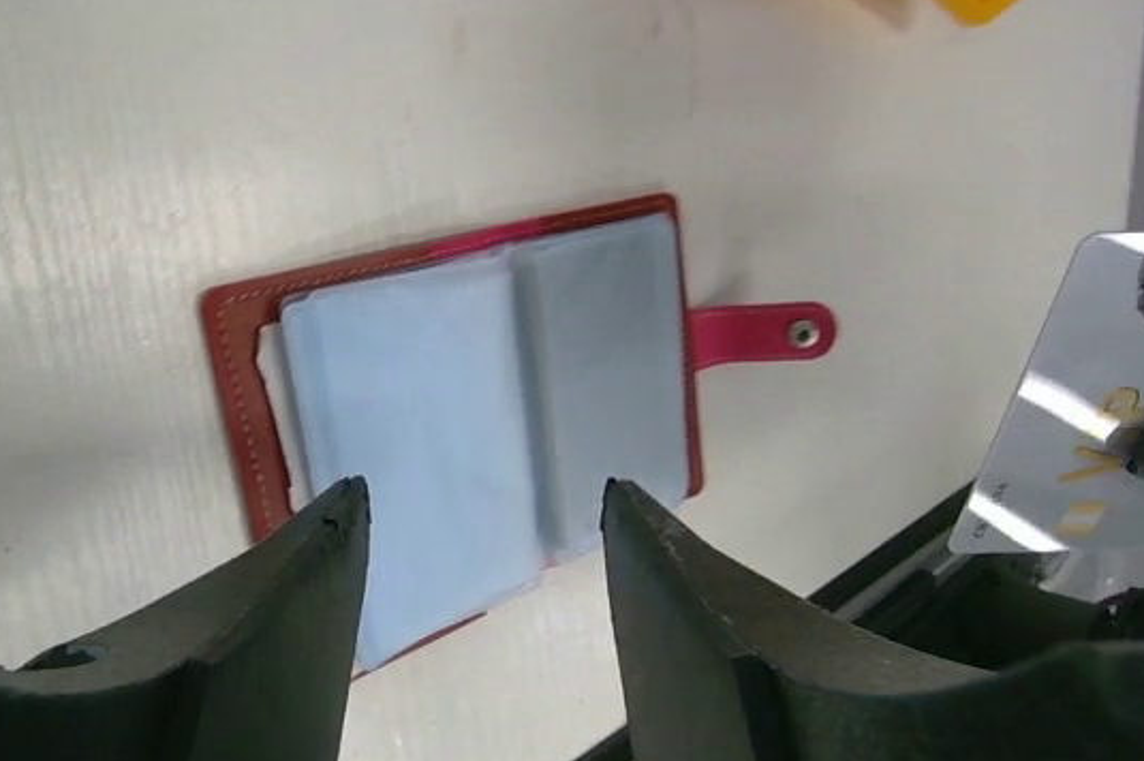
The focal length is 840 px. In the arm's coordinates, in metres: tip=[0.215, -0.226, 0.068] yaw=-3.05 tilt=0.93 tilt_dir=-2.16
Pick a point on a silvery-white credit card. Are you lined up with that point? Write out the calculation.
Silvery-white credit card: pixel (1065, 484)
Where the gripper would land if lowered vertically: (323, 434)
Gap right in the picture ≈ 0.123 m
Gap up in the picture ≈ -0.010 m
Picture right, in the arm's axes = (cos(yaw), sin(yaw)) = (cos(-3.05), sin(-3.05)) = (-0.996, -0.091)
Picture up, in the arm's axes = (-sin(yaw), cos(yaw)) = (0.091, -0.996)
Move = gap right × picture right + gap up × picture up = 0.123 × (-0.996, -0.091) + (-0.010) × (0.091, -0.996) = (-0.123, -0.001) m
Target = tip + move = (0.215, -0.226) + (-0.123, -0.001) = (0.092, -0.227) m
Distance to move = √((-0.123)² + (-0.001)²) = 0.123 m
Lined up (within 0.02 m)? 0.123 ≥ 0.02, so no
